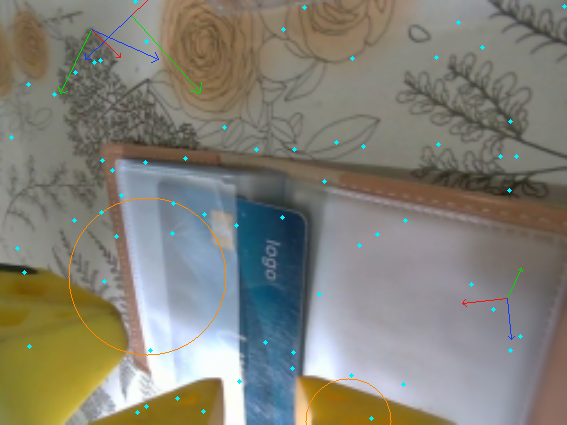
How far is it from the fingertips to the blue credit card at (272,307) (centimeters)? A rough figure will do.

roughly 3 centimeters

